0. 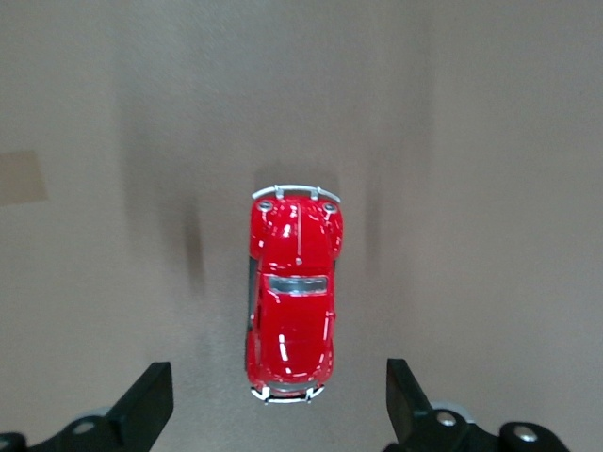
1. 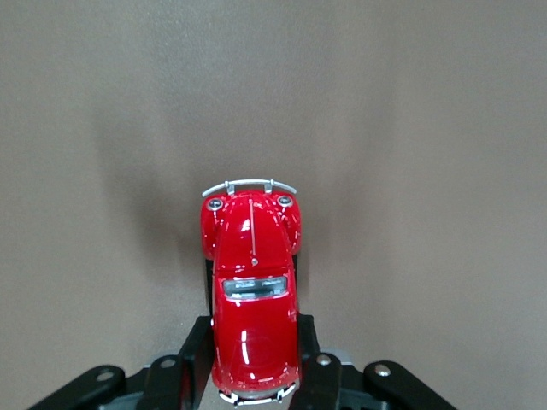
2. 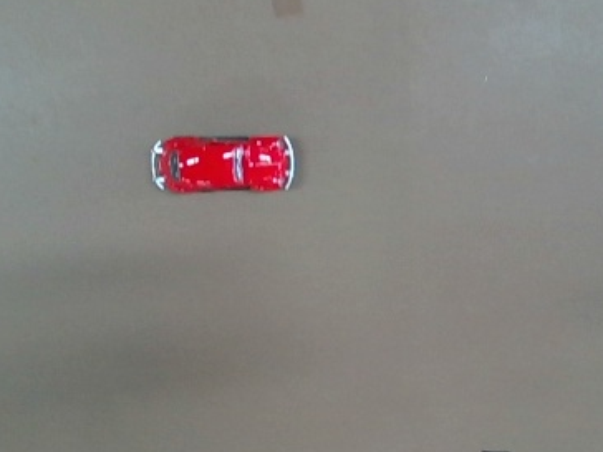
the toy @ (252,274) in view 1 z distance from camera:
14 centimetres.
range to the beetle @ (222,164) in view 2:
52 centimetres.
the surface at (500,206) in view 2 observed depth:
54 centimetres.
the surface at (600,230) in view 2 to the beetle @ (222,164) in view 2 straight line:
32 centimetres.
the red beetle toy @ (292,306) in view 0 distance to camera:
15 centimetres.
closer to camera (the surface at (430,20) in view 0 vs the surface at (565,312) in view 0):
The surface at (430,20) in view 0.
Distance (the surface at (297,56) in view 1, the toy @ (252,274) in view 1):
10 centimetres.
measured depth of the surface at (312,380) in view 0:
16 centimetres.
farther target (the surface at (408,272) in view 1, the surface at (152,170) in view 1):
The surface at (408,272) in view 1.
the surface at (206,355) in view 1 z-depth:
14 centimetres.
